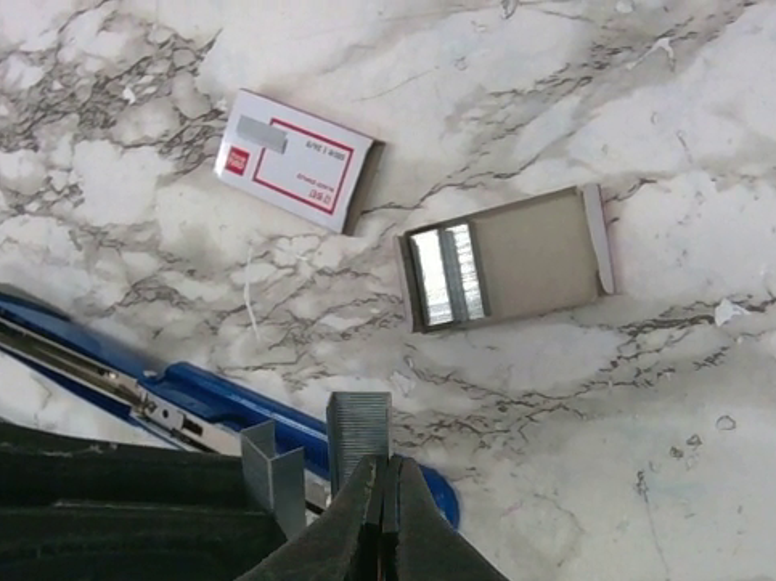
Question: Measure the width of the box near (x=298, y=161) from the image. Reply in plain English.
Answer: Around 38 mm across.

Question: Camera distance of the box near (x=298, y=161)? Reply in plain English.
Answer: Maybe 280 mm.

